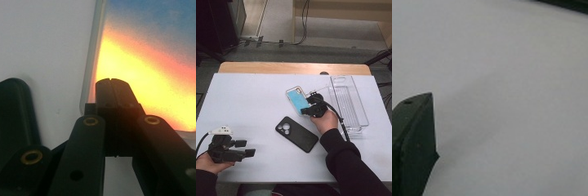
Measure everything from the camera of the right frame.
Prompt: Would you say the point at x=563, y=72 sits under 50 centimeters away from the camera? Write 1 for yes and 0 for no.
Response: 1

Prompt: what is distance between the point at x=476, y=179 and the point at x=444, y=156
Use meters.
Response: 0.019 meters

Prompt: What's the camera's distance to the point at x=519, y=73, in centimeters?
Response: 18.3 centimeters

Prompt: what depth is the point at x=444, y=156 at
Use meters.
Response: 0.140 meters

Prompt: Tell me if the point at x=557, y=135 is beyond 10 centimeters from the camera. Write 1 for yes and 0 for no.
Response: 1

